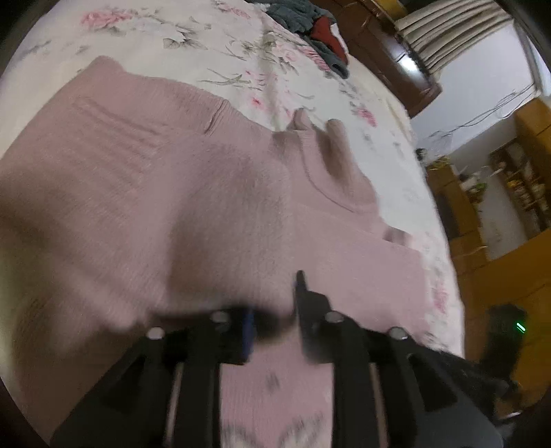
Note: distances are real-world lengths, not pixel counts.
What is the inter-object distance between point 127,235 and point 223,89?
19.8 cm

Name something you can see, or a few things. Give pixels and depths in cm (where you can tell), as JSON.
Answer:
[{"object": "dark wooden headboard", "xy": [396, 58]}, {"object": "collar", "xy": [330, 162], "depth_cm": 27.3}]

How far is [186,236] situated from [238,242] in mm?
29

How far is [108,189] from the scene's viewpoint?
9.0 centimetres

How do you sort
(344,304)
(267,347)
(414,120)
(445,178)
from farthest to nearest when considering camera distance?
(445,178) → (414,120) → (344,304) → (267,347)

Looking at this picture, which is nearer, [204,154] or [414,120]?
[204,154]

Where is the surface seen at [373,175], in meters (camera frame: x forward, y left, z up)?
(0.367, -0.188, 0.098)

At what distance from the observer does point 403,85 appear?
3.722 ft

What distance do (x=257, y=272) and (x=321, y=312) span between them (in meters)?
0.038

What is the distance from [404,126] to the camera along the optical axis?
1038 mm

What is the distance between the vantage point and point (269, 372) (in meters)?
0.109

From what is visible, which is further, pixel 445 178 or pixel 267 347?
pixel 445 178

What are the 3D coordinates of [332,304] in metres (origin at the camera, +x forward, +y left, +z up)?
(0.171, -0.049, -0.066)

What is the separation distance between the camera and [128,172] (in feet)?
0.332

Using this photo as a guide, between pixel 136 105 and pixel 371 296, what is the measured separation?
28.6 centimetres

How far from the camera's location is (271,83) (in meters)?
0.264

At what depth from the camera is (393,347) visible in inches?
2.29

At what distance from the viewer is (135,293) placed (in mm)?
83
